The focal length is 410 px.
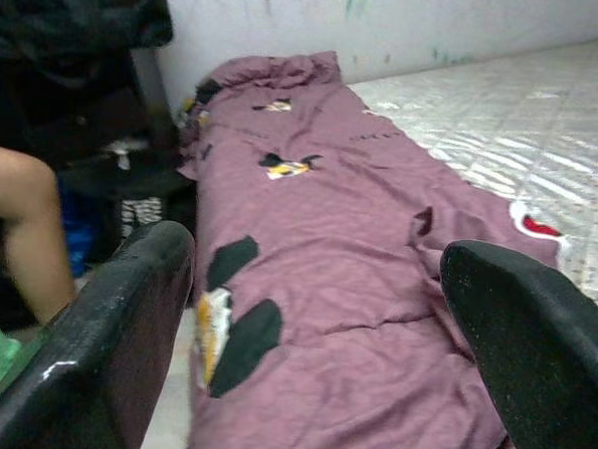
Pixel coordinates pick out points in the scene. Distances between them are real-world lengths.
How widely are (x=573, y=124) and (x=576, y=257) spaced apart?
1.657ft

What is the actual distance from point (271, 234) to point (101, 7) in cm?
73.4

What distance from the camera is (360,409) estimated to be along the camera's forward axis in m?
0.295

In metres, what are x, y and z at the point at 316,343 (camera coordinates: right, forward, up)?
(0.015, 0.368, -0.107)

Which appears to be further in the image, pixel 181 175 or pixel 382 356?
pixel 181 175

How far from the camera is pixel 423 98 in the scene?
1.188 m

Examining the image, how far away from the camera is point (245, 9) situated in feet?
4.424

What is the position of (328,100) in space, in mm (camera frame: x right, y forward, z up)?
(82, 1169, 354)

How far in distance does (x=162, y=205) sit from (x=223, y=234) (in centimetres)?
53.8

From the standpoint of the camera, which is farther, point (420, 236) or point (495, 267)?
point (420, 236)

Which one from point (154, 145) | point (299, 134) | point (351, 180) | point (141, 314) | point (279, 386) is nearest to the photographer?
point (141, 314)

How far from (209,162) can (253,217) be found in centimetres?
33.5

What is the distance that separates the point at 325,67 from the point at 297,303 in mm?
1117

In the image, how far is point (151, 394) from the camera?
0.250ft

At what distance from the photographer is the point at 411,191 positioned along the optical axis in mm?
621

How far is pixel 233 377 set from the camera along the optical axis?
0.369 m

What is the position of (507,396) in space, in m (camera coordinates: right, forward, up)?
(0.039, 0.077, -0.032)

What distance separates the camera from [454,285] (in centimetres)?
9.8

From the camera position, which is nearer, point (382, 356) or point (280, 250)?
point (382, 356)

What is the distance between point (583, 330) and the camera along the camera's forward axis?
61 mm

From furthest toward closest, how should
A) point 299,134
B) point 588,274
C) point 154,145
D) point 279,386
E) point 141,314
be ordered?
point 154,145 → point 299,134 → point 588,274 → point 279,386 → point 141,314

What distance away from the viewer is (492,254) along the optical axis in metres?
0.087

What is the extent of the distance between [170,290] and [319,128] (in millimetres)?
941
